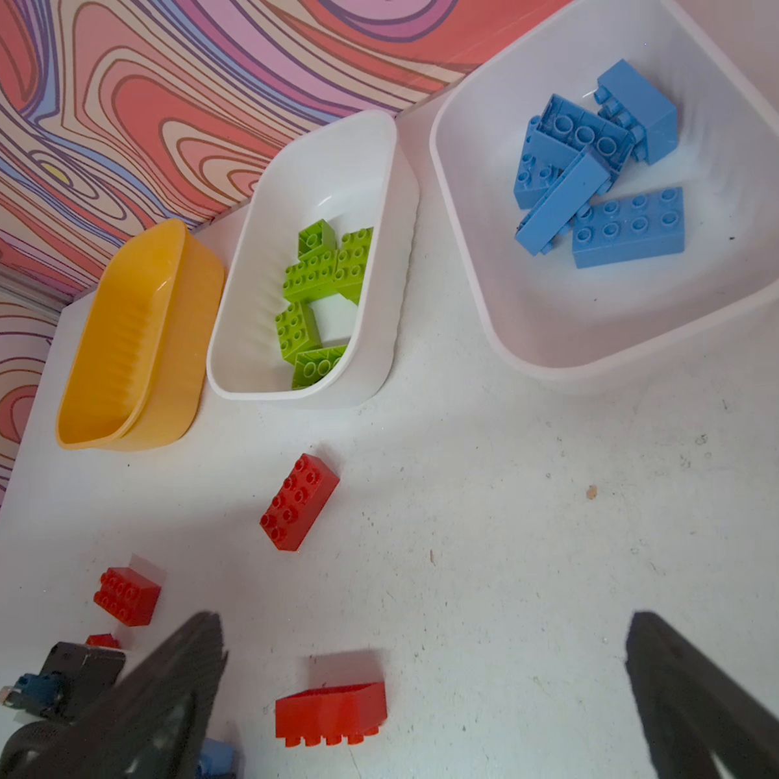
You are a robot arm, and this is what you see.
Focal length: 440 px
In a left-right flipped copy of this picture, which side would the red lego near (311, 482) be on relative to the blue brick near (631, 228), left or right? Right
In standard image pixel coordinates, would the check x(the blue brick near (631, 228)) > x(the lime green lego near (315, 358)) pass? Yes
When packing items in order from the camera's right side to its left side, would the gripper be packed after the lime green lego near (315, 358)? No
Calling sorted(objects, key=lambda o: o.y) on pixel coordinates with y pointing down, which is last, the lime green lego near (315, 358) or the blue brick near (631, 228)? The lime green lego
